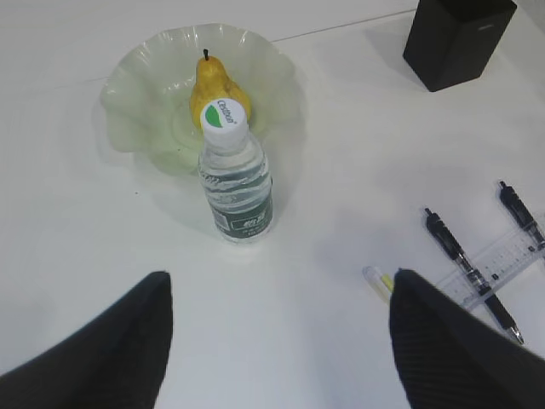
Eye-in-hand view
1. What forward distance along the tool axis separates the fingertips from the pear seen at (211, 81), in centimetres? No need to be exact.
about 35 cm
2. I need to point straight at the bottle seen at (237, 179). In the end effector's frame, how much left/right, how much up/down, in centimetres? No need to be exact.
left 3 cm, down 4 cm
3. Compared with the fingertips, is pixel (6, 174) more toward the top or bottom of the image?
top
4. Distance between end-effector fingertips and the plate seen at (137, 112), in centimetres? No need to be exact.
about 42 cm
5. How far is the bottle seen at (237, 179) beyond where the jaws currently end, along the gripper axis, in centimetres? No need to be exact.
about 20 cm
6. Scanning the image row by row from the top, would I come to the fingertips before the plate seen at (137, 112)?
no
